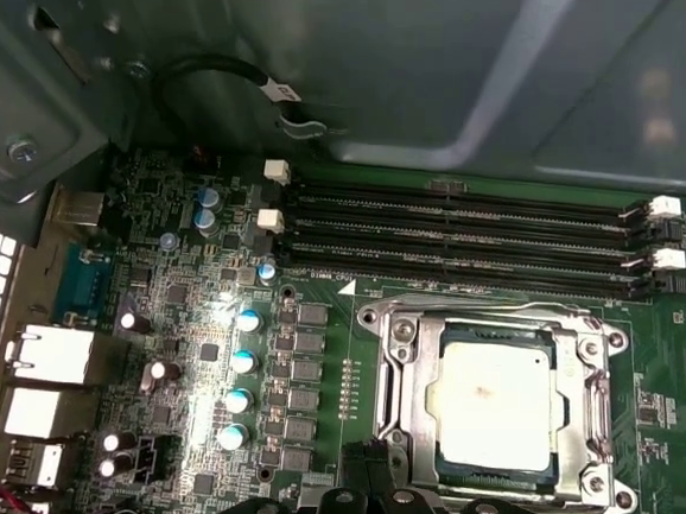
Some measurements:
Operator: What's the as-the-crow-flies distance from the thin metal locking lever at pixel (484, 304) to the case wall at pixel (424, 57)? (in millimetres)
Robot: Roughly 91 millimetres.
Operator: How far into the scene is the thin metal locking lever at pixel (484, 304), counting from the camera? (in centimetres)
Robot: Roughly 18.0 centimetres.
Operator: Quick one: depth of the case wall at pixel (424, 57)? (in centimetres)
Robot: Roughly 14.0 centimetres.
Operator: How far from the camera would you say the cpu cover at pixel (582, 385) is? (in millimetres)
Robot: Roughly 170 millimetres.
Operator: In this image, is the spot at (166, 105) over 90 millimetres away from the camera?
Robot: Yep.
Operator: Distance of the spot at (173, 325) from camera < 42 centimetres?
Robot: Yep.
